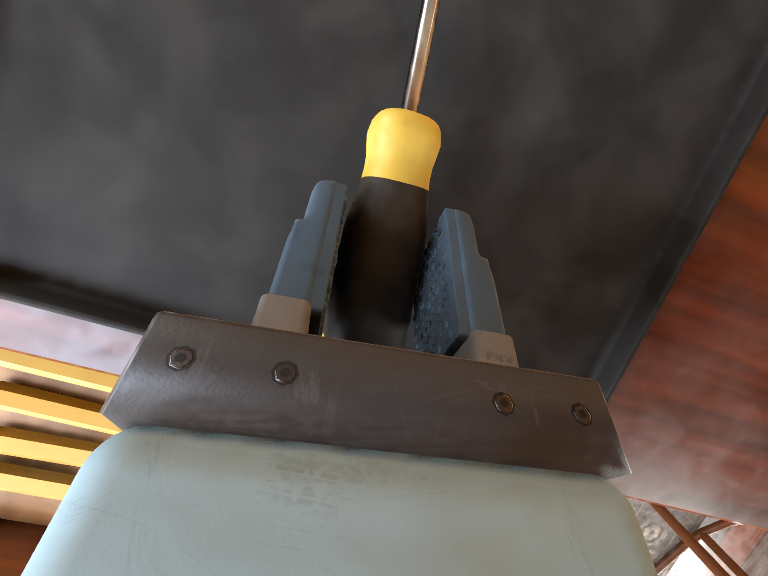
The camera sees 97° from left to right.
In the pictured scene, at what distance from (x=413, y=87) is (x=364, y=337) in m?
0.09

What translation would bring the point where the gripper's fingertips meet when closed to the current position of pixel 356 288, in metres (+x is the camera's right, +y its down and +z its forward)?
(-0.010, 0.020, -0.012)

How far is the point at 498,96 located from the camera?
0.562 feet

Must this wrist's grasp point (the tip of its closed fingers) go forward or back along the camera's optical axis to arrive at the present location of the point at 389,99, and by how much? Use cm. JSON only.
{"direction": "forward", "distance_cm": 3.7}

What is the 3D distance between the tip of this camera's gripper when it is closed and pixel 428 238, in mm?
62

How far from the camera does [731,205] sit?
0.20m

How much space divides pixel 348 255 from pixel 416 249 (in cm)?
2.4

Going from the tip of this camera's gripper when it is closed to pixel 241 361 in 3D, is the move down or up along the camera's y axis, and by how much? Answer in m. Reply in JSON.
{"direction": "down", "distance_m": 0.033}

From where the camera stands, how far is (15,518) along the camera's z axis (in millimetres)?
323

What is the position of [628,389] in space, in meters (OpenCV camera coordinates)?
(0.166, 0.069, 0.230)

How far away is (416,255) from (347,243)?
25 mm

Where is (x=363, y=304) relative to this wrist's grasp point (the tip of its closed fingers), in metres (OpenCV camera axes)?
(-0.007, 0.026, -0.011)

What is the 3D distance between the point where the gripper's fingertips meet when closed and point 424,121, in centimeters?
4.2

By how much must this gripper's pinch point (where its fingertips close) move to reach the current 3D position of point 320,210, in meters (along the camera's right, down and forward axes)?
(-0.019, -0.003, -0.029)

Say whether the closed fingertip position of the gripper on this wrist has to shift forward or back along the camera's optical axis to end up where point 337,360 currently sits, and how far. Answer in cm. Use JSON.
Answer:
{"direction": "back", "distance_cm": 6.4}

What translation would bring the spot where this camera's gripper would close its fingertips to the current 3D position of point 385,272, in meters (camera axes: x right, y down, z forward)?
(0.000, 0.015, -0.012)

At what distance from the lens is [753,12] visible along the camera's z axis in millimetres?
174

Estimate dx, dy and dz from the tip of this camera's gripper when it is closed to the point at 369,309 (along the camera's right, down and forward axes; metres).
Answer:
(-0.005, 0.028, -0.011)

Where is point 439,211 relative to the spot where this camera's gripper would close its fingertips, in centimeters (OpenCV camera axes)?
(3.0, -2.1, 5.3)

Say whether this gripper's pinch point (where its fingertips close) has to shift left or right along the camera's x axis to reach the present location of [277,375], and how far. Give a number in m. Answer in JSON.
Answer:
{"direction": "left", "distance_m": 0.019}
